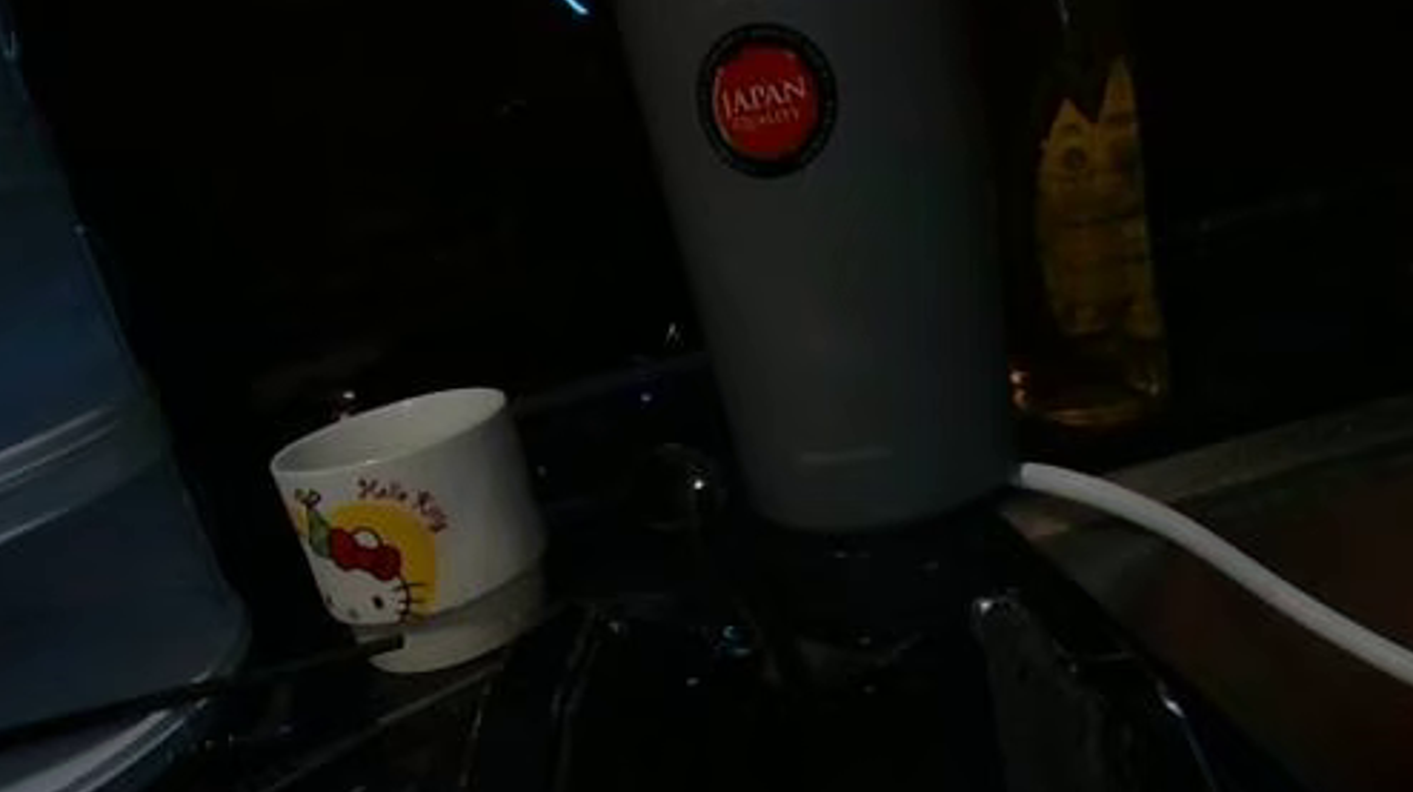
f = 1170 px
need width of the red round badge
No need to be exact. ~46 millimeters
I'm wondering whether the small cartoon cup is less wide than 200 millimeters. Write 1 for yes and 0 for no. 1
